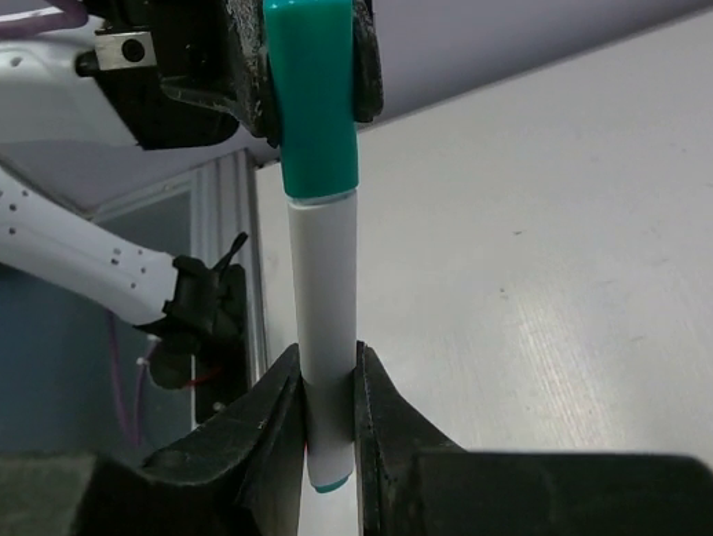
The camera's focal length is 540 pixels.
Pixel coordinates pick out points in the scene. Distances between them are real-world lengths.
The estimated distance from the spot at x=635, y=236 to the spot at x=92, y=324 is 68.8 cm.
The real-world distance between the spot at x=355, y=350 and the spot at x=245, y=347 is approximately 52.3 cm.
The z-distance from the camera to the spot at x=280, y=215 is 73.2 cm.
Between the spot at x=117, y=105 and the spot at x=355, y=350, the object deeper in the scene is the spot at x=117, y=105.
